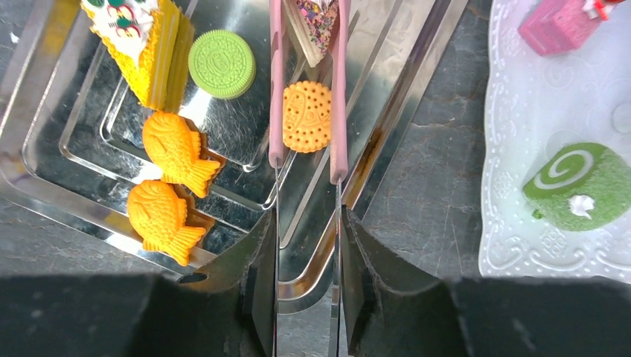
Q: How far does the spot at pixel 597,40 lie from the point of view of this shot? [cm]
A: about 23.6 cm
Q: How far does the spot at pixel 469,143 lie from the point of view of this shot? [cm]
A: about 24.2 cm
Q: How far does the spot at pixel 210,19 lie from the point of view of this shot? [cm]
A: about 22.4 cm
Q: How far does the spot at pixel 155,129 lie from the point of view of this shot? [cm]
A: about 21.1 cm
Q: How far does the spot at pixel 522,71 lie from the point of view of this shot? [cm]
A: about 23.4 cm
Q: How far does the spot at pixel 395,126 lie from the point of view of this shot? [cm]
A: about 23.0 cm
